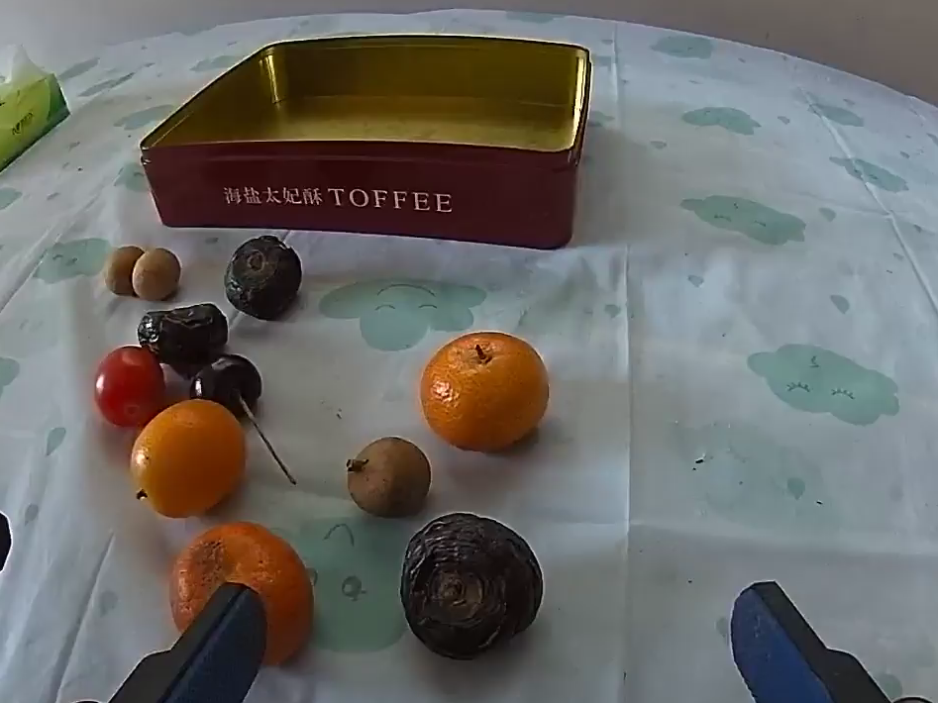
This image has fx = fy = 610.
Q1. With the camera held level facing south, which way from centre lies the green tissue pack, west or east?
A1. east

Q2. Scanning the picture left to right like English text, which would you reach first, the wrinkled dark passion fruit at pixel 468,579 or the green tissue pack?
A2. the green tissue pack

Q3. If the gripper ignored the item closer to the image's top edge, which of the green tissue pack or the orange fruit at pixel 484,387 would it pick?
A3. the orange fruit

Q4. Flicking between left and right images of a stereo camera here, which would appear to jump less: the green tissue pack or the orange fruit at pixel 484,387?
A4. the green tissue pack

